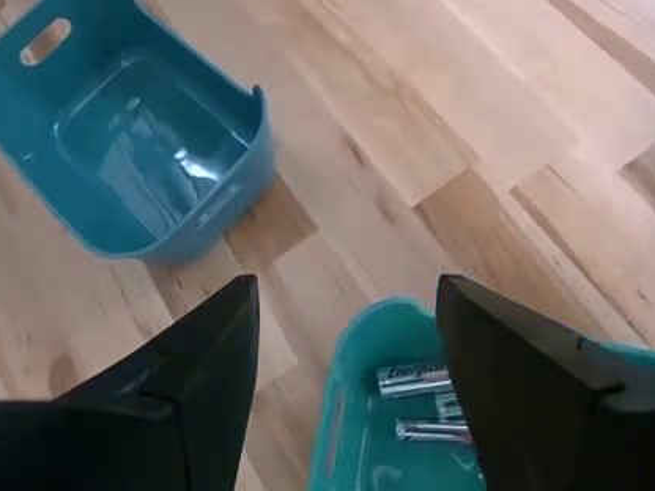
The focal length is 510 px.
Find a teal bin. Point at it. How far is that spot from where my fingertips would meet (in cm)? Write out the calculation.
Where the fingertips would meet: pixel (358, 295), depth ≈ 10.9 cm
Teal bin: pixel (128, 129), depth ≈ 30.1 cm
Forward = object depth − fingertip depth = 30.1 − 10.9 = 19.2 cm
Right of the fingertips ≈ -11.7 cm
Down from the fingertips ≈ -6.5 cm
Distance = √(forward² + right² + down²) = √(19.2² + (-11.7)² + (-6.5)²) = 23.4 cm
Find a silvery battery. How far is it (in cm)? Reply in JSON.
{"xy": [411, 380], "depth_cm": 22.3}
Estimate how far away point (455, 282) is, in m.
0.10
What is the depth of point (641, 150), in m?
0.25
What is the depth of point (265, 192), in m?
0.28
